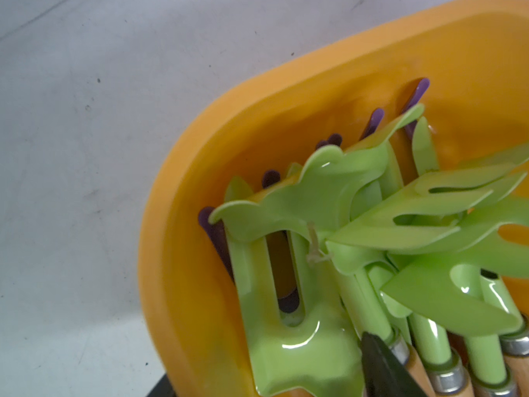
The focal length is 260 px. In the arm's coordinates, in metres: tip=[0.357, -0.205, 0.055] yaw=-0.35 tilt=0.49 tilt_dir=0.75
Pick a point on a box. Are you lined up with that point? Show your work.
Box: pixel (479, 65)
Where the gripper would land: (273, 338)
Gap right in the image ≈ 0.073 m
Gap up in the image ≈ 0.095 m
Image right, in the arm's axes = (cos(yaw), sin(yaw)) = (cos(-0.35), sin(-0.35)) = (0.939, -0.343)
Image up, in the arm's axes = (-sin(yaw), cos(yaw)) = (0.343, 0.939)
Move = gap right * image right + gap up * image up = 0.073 * (0.939, -0.343) + 0.095 * (0.343, 0.939) = (0.101, 0.064) m
Target = tip + move = (0.357, -0.205) + (0.101, 0.064) = (0.458, -0.141) m
Length of the move = sqrt(0.101^2 + 0.064^2) = 0.120 m
Lined up (within 0.02 m)? 0.120 >= 0.02, so no
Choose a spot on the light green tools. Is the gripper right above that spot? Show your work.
Light green tools: pixel (338, 206)
Where the gripper would land: (273, 338)
Gap right in the image ≈ 0.023 m
Gap up in the image ≈ 0.047 m
Image right, in the arm's axes = (cos(yaw), sin(yaw)) = (cos(-0.35), sin(-0.35)) = (0.939, -0.343)
Image up, in the arm's axes = (-sin(yaw), cos(yaw)) = (0.343, 0.939)
Move = gap right * image right + gap up * image up = 0.023 * (0.939, -0.343) + 0.047 * (0.343, 0.939) = (0.038, 0.036) m
Target = tip + move = (0.357, -0.205) + (0.038, 0.036) = (0.395, -0.169) m
Length of the move = sqrt(0.038^2 + 0.036^2) = 0.052 m
Lined up (within 0.02 m)? 0.052 >= 0.02, so no
